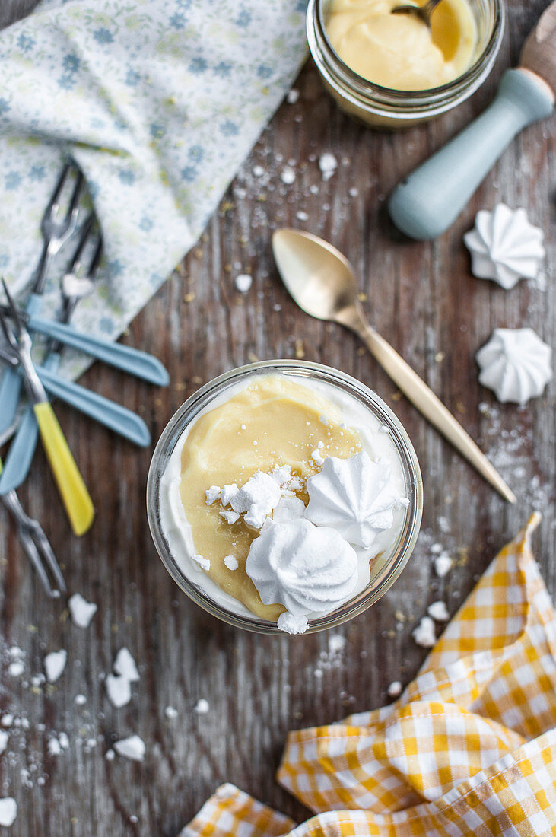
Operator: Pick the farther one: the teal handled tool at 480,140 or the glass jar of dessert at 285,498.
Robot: the teal handled tool
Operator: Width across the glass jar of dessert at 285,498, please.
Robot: ~8.8 centimeters
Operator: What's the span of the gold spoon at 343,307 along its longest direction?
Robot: ~14.2 centimeters
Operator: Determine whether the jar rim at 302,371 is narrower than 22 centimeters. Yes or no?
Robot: yes
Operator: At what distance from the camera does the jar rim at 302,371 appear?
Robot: ~30.7 centimeters
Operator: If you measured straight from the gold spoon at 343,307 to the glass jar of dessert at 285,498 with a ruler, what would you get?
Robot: ~10.5 centimeters
